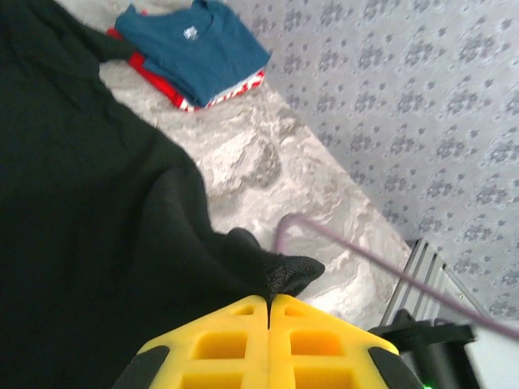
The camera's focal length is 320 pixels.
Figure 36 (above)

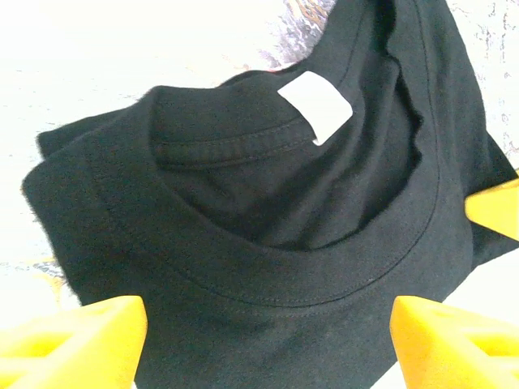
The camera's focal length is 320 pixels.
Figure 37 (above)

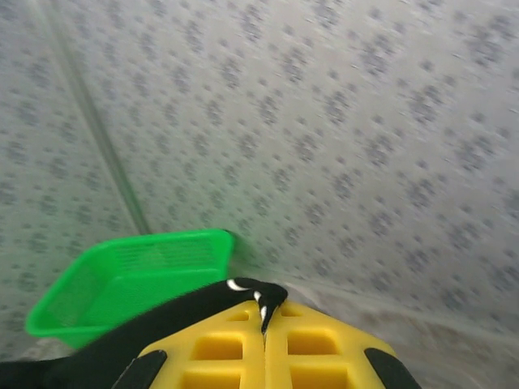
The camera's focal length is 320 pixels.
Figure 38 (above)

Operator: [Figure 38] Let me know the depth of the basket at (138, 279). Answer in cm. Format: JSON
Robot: {"value_cm": 76.1}
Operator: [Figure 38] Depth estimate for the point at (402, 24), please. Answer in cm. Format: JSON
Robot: {"value_cm": 36.3}
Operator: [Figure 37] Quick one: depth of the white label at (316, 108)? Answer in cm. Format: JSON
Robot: {"value_cm": 13.5}
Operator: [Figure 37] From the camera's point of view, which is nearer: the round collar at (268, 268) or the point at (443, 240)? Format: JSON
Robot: {"value": "round collar at (268, 268)"}
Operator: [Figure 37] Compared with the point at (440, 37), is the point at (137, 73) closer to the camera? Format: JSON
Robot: {"value": true}
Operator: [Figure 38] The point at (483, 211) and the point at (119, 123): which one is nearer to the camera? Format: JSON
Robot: {"value": "point at (483, 211)"}
